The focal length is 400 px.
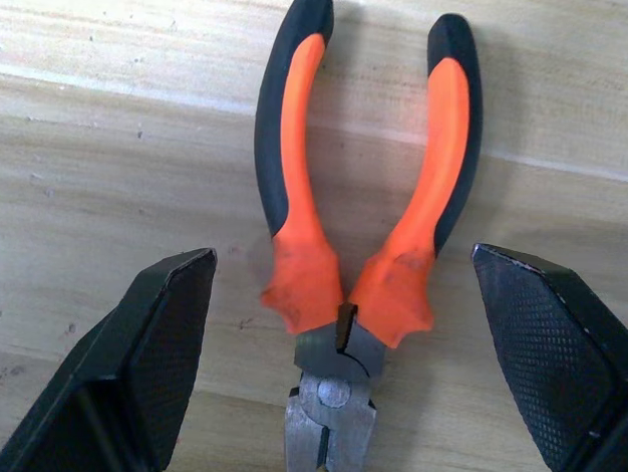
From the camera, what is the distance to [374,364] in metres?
0.097

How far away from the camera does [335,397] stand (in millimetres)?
97

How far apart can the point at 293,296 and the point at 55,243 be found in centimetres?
7.4

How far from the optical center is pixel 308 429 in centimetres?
9.7

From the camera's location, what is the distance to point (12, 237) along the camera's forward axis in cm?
11.4

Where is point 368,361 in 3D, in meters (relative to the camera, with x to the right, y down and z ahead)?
(0.013, 0.031, 0.097)

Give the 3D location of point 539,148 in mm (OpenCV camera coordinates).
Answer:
(68, -27, 120)

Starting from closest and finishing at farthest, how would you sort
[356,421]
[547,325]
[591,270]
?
[547,325], [356,421], [591,270]

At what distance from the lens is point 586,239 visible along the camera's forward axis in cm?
11.9

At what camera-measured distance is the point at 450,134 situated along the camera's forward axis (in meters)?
0.100

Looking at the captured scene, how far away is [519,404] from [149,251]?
101 millimetres

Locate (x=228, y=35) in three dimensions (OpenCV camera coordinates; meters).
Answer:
(-0.026, -0.062, 0.121)

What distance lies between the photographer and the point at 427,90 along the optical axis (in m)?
0.118

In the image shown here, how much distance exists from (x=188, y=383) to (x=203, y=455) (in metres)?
0.046

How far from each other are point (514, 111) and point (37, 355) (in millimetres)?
159

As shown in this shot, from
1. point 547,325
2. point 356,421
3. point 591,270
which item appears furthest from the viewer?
point 591,270

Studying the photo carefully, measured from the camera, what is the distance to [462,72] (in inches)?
4.05

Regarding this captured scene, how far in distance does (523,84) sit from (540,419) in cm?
9.6

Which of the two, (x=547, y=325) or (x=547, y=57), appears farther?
(x=547, y=57)

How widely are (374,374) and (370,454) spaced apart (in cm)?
3.1

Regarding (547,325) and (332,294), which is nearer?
(547,325)

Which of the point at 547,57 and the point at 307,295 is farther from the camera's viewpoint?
the point at 547,57

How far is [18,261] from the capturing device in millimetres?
114
